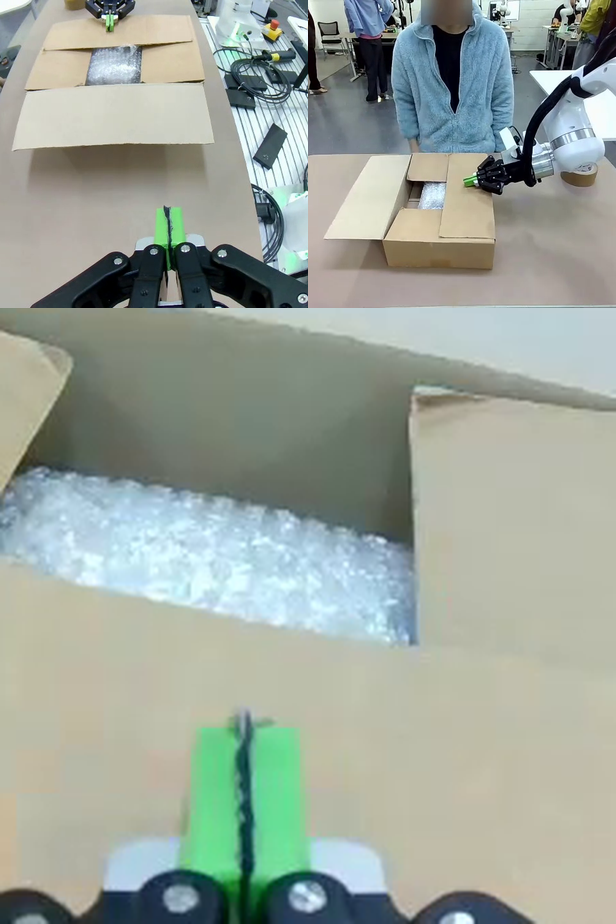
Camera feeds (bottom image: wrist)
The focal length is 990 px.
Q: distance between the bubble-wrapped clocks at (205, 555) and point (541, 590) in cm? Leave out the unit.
8.9
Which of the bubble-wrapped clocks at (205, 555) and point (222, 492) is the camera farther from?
point (222, 492)
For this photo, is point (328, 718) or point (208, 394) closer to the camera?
point (328, 718)
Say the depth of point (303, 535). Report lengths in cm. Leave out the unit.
27.7
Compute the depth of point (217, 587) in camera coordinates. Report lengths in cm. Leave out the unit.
24.9
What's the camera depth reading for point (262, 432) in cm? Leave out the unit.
32.3
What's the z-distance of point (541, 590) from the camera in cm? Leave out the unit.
23.9
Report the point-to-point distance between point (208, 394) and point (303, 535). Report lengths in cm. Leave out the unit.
6.9
